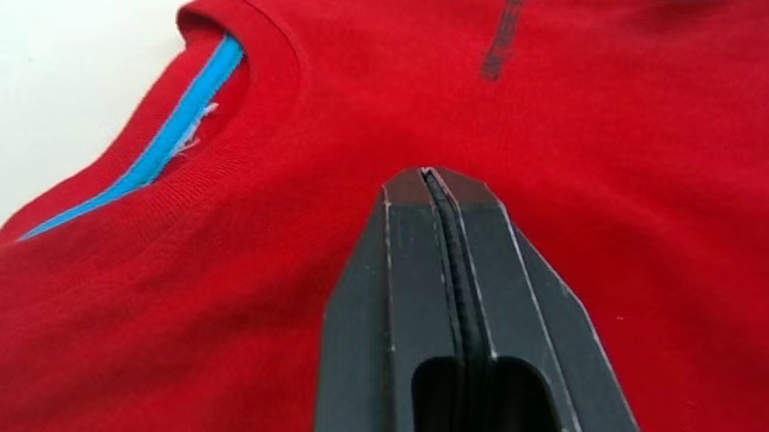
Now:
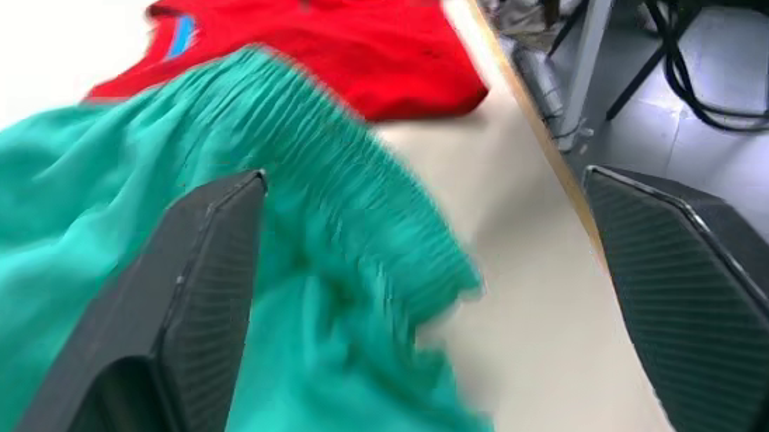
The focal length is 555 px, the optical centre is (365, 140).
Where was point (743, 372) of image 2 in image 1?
on the gripper
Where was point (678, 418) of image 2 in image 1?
on the gripper
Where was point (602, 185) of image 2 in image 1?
on the gripper
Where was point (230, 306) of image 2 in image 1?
on the gripper
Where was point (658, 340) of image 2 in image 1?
on the gripper
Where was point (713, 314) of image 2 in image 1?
on the gripper
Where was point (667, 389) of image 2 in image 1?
on the gripper
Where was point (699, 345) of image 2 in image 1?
on the gripper
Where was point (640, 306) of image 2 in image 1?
on the gripper
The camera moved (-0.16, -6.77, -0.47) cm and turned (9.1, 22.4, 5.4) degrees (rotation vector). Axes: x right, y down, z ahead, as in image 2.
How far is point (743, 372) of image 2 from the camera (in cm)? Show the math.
In image 1: it moves with the camera, so can't triangulate
Depth ≈ 6.2 cm
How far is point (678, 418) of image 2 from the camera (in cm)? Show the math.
In image 1: it moves with the camera, so can't triangulate
Depth ≈ 7.5 cm
